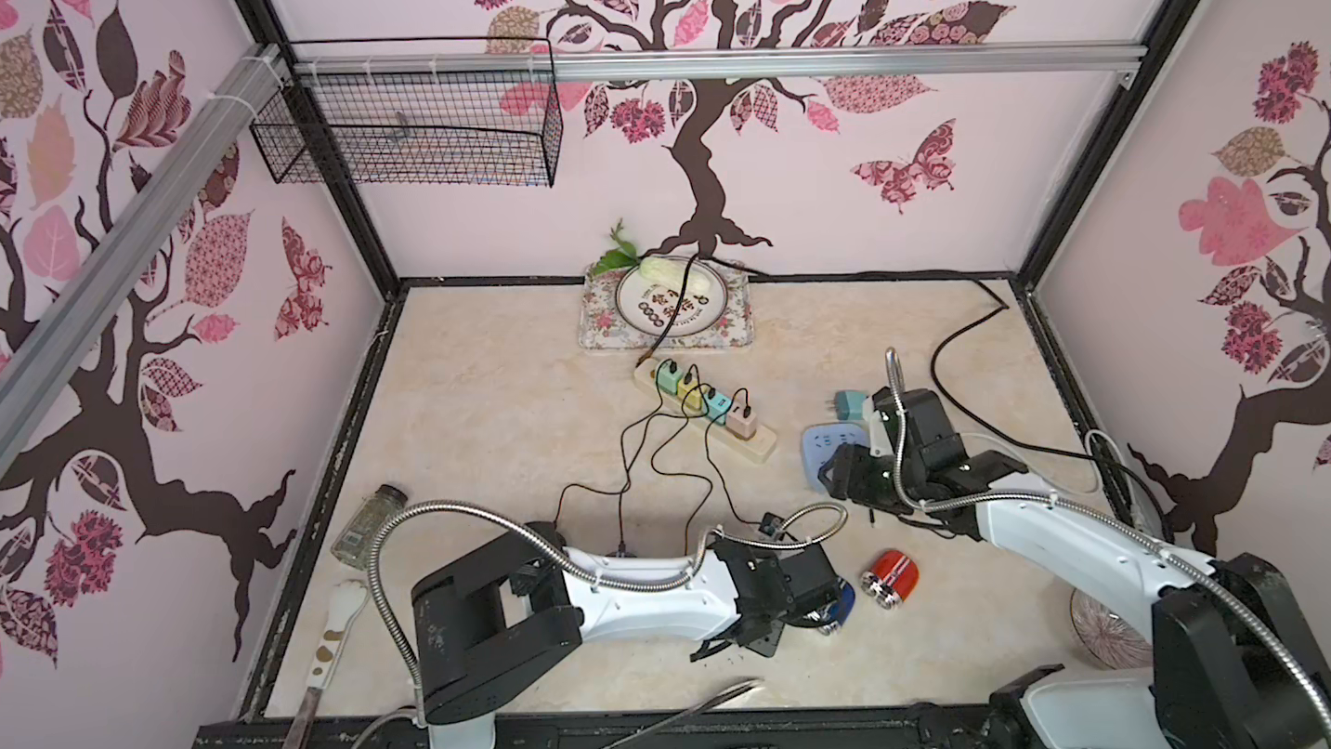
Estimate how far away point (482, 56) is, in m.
0.938
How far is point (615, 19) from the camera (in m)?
0.916
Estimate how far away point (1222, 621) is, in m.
0.429
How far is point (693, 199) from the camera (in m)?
1.160
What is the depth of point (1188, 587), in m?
0.455
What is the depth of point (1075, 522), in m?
0.544
